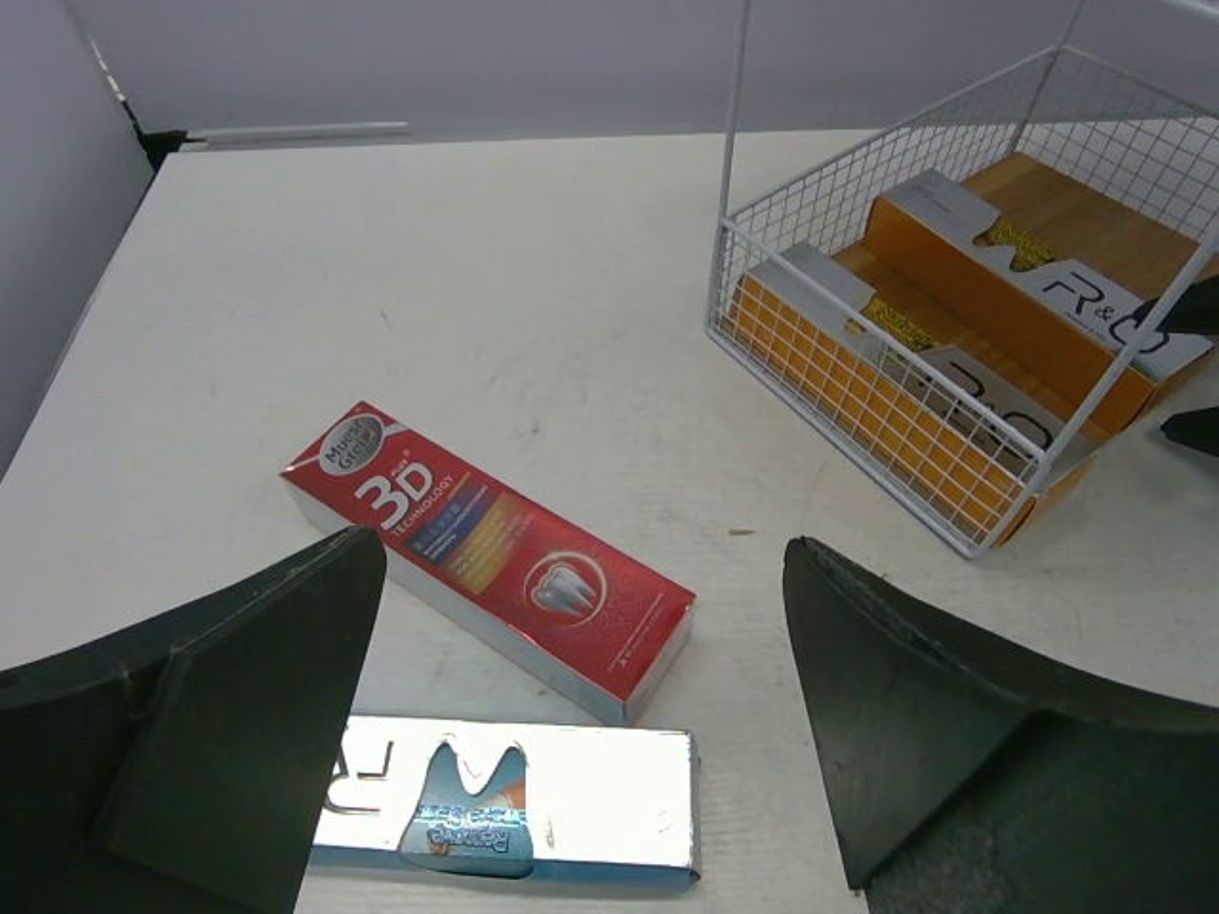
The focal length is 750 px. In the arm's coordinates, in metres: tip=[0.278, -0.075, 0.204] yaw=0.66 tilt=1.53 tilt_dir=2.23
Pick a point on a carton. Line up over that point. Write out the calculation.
Carton: at (568, 608)
Going straight down, the gripper lands at: (597, 764)
Gap right in the image ≈ -0.013 m
Gap up in the image ≈ 0.062 m
Image right, in the arm's axes = (cos(yaw), sin(yaw)) = (cos(0.66), sin(0.66)) = (0.790, 0.613)
Image up, in the arm's axes = (-sin(yaw), cos(yaw)) = (-0.613, 0.790)
Move = gap right × image right + gap up × image up = -0.013 × (0.790, 0.613) + 0.062 × (-0.613, 0.790) = (-0.048, 0.041) m
New position = tip + move = (0.278, -0.075) + (-0.048, 0.041) = (0.230, -0.034) m
Length of the move = √((-0.048)² + 0.041²) = 0.063 m
Lined up to begin with (within 0.02 m)? 0.063 ≥ 0.02, so no
